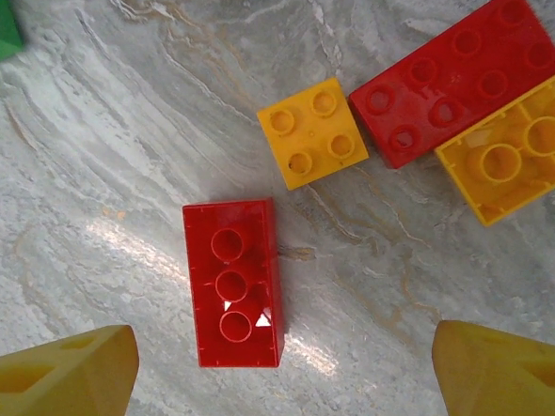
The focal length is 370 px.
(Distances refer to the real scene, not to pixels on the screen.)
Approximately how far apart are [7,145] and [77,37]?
0.199 ft

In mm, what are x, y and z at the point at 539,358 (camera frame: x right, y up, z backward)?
(51, -29, -70)

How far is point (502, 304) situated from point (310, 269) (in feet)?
0.257

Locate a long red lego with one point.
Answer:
(459, 75)

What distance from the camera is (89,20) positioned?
159 mm

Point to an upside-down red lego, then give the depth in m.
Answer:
(231, 281), 0.143 m

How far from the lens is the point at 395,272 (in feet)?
0.496

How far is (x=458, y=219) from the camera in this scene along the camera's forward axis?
0.145 metres

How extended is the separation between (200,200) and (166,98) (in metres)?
0.047

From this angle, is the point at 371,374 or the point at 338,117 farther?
the point at 371,374

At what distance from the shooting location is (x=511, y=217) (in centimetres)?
14.2

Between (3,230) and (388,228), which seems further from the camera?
(3,230)

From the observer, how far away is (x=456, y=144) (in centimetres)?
12.3

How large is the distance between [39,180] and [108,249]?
46 mm

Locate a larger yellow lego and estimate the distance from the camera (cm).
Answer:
(525,160), 12.3 cm

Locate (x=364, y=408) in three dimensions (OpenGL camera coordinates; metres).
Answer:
(0.038, -0.088, -0.160)

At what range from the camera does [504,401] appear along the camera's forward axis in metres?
0.066

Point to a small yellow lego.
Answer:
(312, 146)

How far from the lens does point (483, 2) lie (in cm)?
13.5

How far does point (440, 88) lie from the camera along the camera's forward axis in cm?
12.3
